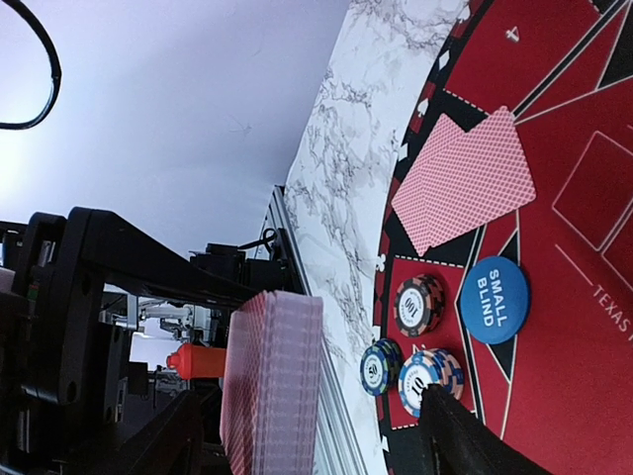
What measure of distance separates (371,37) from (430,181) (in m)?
0.224

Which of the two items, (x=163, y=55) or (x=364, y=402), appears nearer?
(x=364, y=402)

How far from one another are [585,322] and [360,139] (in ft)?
0.927

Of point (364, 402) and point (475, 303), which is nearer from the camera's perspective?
point (475, 303)

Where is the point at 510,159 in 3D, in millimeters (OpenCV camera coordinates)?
(115, -42, 167)

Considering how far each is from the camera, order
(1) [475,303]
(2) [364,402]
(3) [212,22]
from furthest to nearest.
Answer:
(3) [212,22], (2) [364,402], (1) [475,303]

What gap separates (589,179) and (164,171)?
63.4 cm

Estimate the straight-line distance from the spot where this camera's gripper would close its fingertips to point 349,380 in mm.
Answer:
234

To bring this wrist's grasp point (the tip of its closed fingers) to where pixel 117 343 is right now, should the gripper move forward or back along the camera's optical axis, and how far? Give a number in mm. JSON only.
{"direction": "forward", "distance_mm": 46}

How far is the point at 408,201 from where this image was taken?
0.843 ft

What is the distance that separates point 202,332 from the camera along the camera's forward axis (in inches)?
51.08

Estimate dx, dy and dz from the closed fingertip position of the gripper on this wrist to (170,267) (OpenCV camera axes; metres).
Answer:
(-0.051, -0.040, 0.023)

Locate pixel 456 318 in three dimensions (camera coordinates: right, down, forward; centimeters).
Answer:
(9.2, 5.1, 19.4)

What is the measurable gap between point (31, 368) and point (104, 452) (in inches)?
1.62

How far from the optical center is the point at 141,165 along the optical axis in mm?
581

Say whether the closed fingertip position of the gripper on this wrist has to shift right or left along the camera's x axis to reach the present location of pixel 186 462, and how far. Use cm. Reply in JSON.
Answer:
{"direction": "left", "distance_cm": 3.6}

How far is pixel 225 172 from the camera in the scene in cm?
62.8

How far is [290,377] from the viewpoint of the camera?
0.084 metres

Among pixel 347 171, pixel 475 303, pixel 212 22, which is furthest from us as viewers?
pixel 212 22

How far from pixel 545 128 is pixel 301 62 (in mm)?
451

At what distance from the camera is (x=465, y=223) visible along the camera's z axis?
0.198 meters

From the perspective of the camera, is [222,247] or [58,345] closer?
[58,345]

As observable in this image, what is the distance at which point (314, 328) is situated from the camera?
0.090m

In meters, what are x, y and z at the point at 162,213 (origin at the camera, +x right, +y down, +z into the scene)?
(-0.300, -0.045, 0.660)

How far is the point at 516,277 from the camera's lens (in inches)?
6.06

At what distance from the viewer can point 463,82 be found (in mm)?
207

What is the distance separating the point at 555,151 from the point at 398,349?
174mm
